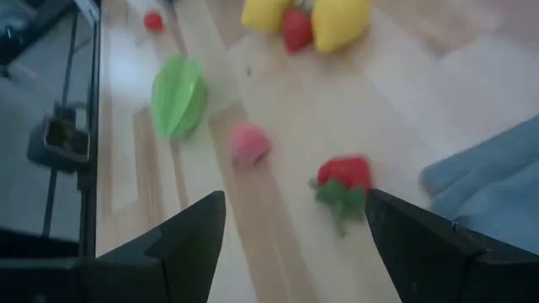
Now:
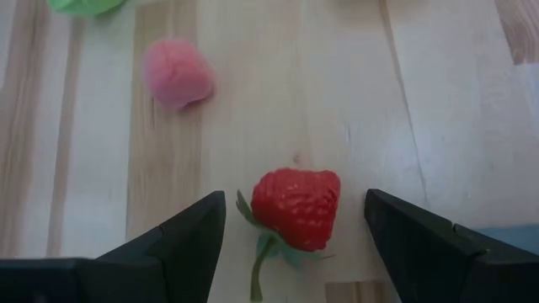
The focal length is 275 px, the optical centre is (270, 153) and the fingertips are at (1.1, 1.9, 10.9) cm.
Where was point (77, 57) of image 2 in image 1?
[179, 161]
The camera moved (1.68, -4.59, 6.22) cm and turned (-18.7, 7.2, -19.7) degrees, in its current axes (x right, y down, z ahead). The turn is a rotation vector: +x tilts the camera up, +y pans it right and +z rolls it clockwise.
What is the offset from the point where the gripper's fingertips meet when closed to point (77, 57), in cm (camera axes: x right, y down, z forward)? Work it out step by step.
Match in image 1: (179, 161)
Lens distortion: small
Corrected for the turn = (179, 161) rotated by (18.7, -7.2, 19.7) degrees = (151, 26)
Shift in x = 151 - 77 = 74 px
Pixels from centre = 151 - 270 = -119 px
Depth = (focal length · move right - pixels from centre · move ahead) / shift = (275 · 1.68 - (-119) · 6.22) / 74 = (462 - (-740.18)) / 74 = 1202.18 / 74 = 16.2 cm
Right of the camera = (x - centre x) · depth / focal length = (77 - 270) · 16.2 / 275 = -11.4 cm
Down from the camera = (y - centre y) · depth / focal length = (57 - 153) · 16.2 / 275 = -5.7 cm
From the fingertips = (right, down, depth) - fingertips = (-11.4, -5.7, 16.2) - (1.1, 1.9, 10.9) = (-12.5, -7.6, 5.3) cm
Would the fingertips close on that exact spot? no
